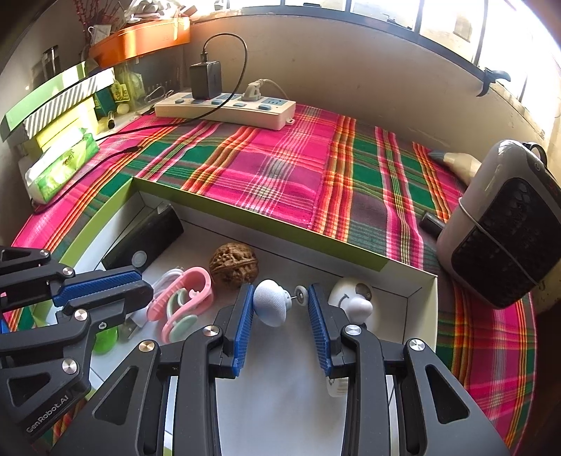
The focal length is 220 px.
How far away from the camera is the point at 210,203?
13.3 cm

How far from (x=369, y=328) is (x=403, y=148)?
0.30 meters

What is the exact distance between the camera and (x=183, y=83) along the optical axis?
0.42 m

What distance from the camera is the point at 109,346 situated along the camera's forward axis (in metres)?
0.09

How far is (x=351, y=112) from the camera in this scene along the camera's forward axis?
0.37 m

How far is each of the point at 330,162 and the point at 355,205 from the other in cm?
7.0

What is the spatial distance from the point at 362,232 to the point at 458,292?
109mm

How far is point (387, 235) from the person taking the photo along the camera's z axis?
170mm

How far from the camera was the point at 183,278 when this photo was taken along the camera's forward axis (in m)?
0.12

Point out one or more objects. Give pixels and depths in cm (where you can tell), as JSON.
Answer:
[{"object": "black charger", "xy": [206, 80], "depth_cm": 25.8}, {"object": "walnut", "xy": [234, 266], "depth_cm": 11.7}, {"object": "small heater", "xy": [505, 224]}, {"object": "green tissue pack", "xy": [59, 168]}, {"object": "power strip", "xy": [228, 108], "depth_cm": 26.5}, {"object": "small grey knob", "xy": [271, 306], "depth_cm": 10.1}]

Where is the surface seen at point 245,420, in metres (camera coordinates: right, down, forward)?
(-0.018, 0.100, 0.084)

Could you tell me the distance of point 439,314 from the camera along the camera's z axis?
4.98 inches

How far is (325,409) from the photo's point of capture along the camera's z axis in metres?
0.09

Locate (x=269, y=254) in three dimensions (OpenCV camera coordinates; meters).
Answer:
(-0.006, 0.013, 0.148)

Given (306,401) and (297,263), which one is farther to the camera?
(297,263)

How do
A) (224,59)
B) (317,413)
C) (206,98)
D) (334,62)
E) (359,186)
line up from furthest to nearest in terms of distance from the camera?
1. (224,59)
2. (334,62)
3. (206,98)
4. (359,186)
5. (317,413)

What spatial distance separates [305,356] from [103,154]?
36.1 centimetres

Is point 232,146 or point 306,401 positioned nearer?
point 306,401
